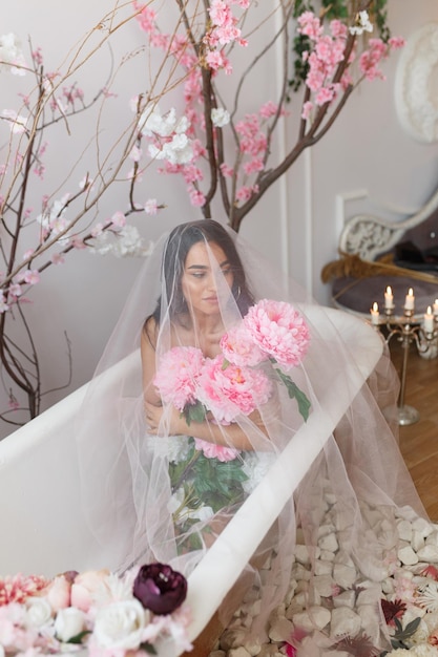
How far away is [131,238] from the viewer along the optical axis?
2.01 m

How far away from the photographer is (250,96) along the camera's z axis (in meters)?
2.85

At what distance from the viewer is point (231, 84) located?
9.01 feet

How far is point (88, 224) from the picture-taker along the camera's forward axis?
2.31m

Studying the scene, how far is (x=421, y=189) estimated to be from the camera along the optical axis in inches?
157

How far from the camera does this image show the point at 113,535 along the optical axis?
1738 mm

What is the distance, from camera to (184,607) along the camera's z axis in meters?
1.05

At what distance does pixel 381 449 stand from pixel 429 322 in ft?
2.90

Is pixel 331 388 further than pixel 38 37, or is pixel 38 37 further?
pixel 38 37

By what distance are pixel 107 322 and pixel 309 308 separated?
3.08ft

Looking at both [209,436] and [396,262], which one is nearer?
[209,436]

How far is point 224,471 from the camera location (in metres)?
1.58

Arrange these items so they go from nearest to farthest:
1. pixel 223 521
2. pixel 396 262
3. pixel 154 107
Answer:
pixel 223 521
pixel 154 107
pixel 396 262

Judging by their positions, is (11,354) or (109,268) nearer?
(11,354)

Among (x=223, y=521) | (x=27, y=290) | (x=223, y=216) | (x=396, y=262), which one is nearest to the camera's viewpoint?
(x=223, y=521)

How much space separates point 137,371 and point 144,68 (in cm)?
120

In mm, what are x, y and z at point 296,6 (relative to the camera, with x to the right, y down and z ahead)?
(341, -1411, 2867)

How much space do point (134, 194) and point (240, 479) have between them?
51.8 inches

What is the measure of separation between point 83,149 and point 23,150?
0.24 m

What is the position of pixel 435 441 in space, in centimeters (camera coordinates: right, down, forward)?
(86, 45, 260)

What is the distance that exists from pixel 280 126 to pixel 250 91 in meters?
0.24

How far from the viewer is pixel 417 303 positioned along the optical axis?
309cm

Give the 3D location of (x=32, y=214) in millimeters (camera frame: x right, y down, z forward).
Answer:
(-622, -379, 2176)
